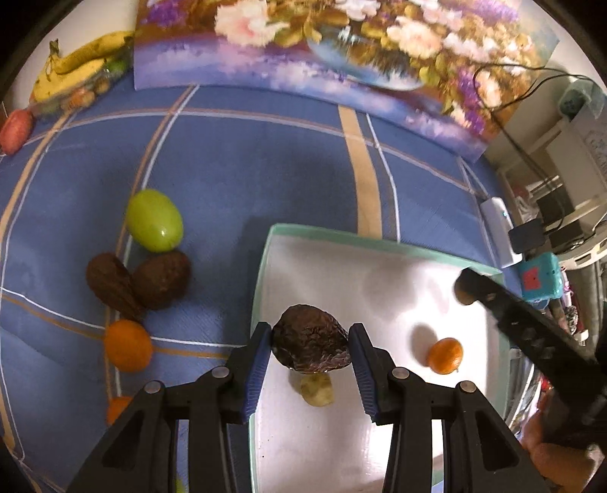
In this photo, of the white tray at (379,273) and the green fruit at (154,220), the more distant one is the white tray.
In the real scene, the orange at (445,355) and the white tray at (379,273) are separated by 93 mm, point to point.
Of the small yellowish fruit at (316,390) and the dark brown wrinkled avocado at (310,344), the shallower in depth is the dark brown wrinkled avocado.
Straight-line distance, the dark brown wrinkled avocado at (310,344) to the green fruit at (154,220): 121 mm.
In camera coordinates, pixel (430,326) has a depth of 195 mm.
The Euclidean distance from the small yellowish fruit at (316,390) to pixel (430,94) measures 376 mm.
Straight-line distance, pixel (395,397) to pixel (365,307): 118 mm.
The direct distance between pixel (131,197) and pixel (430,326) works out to 292 mm.
